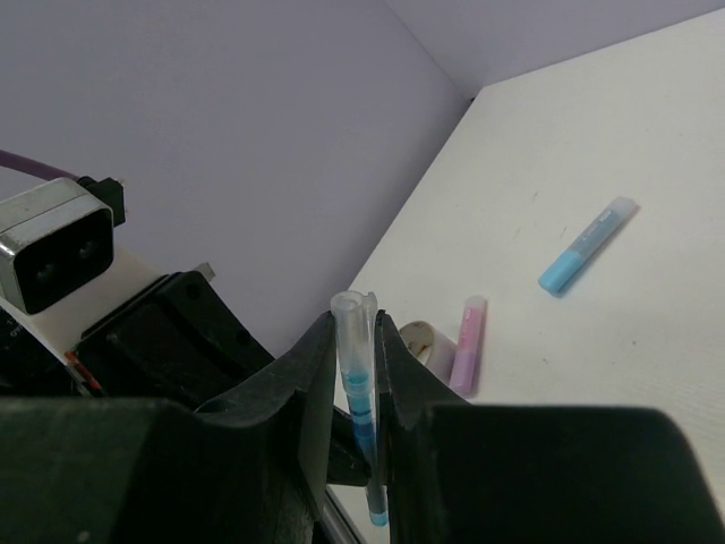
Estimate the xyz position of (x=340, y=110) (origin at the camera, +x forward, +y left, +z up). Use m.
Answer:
(0.792, 0.057, 0.282)

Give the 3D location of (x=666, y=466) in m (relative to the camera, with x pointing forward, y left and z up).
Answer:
(0.031, -0.021, -0.014)

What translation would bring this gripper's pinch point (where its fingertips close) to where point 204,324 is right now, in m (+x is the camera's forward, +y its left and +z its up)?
(0.053, 0.071, -0.006)

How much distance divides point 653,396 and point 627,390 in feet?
0.060

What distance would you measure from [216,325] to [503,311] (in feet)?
1.142

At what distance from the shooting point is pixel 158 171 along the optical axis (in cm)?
67.2

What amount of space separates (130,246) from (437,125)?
59.7cm

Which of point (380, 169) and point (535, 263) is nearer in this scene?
point (535, 263)

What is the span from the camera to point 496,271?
20.67 inches

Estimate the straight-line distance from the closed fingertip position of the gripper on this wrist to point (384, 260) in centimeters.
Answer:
59.7

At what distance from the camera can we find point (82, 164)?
628 mm

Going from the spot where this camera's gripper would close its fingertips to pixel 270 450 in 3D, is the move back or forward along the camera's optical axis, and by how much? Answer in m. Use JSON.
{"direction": "back", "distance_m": 0.095}

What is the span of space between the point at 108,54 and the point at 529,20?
61.4 cm

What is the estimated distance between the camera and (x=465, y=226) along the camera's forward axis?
2.061ft

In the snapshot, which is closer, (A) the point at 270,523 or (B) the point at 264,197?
(A) the point at 270,523

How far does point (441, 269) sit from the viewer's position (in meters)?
0.609

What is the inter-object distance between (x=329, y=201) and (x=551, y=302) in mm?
468

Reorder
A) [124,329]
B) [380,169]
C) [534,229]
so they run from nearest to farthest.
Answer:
[124,329], [534,229], [380,169]

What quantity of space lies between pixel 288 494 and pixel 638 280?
399 millimetres

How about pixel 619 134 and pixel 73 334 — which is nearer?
pixel 73 334

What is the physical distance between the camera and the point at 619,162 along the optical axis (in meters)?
0.477

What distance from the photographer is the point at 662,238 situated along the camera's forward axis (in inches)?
15.28

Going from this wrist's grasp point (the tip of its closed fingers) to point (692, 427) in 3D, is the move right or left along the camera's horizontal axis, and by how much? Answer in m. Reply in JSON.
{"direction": "right", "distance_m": 0.218}

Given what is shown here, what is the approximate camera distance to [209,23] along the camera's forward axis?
0.681 meters

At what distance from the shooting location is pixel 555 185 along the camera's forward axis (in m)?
0.535

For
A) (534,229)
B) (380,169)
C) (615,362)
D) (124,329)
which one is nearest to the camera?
(124,329)

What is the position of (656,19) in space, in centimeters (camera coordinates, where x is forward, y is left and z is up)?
(54.7, -35.3, 31.0)
